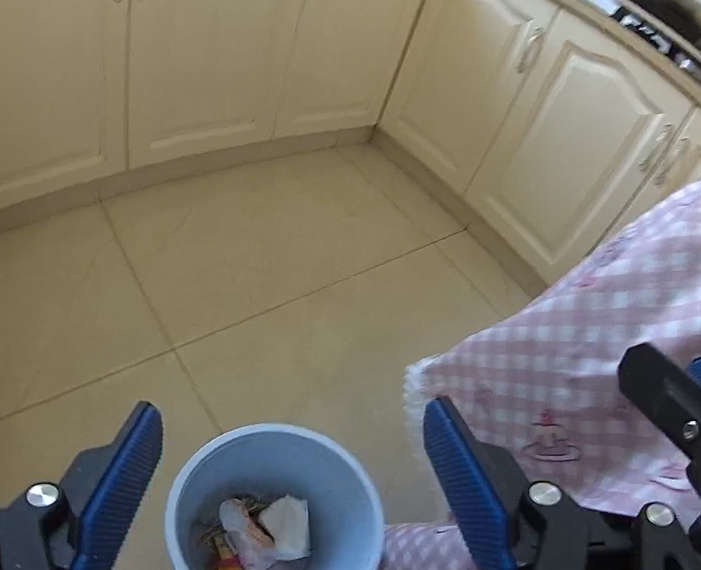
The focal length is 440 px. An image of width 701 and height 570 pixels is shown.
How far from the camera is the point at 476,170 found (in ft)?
4.048

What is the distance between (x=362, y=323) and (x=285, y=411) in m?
0.286

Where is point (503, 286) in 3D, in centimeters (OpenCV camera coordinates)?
(45.2, 0.3, 123.6)

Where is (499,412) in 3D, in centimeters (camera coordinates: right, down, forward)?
(13.8, 11.3, 36.9)

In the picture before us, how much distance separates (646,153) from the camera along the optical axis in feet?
2.712

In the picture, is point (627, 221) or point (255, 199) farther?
point (255, 199)

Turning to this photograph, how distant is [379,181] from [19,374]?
1140 mm

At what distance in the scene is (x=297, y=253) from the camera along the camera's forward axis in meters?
1.054

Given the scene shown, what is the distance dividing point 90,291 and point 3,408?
314 mm

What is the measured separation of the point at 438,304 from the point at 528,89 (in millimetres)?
625

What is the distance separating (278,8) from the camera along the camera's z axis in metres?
0.860

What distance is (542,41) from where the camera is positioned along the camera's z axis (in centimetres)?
91.7

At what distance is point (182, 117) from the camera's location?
943 mm

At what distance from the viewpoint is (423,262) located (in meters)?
1.185

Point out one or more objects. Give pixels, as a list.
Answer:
- pale blue bin [348, 500]
- pink checked cloth [642, 331]

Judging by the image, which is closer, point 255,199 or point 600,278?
point 600,278

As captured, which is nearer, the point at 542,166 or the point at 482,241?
the point at 542,166

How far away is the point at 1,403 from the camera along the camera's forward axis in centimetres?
58.4
